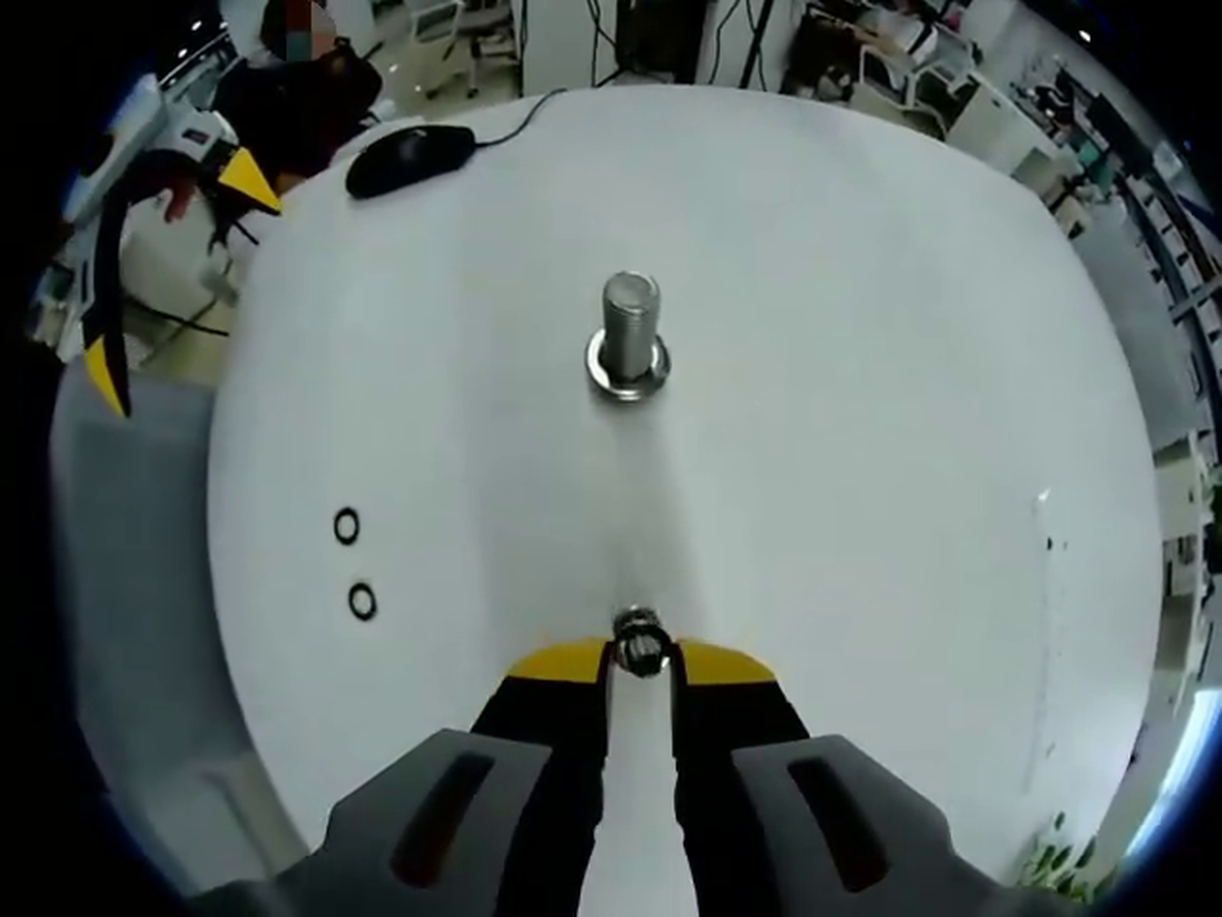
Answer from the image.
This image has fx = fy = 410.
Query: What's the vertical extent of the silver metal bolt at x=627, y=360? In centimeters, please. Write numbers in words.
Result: Seven centimetres.
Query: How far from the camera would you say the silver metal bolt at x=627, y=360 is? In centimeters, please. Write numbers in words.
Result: Fifteen centimetres.
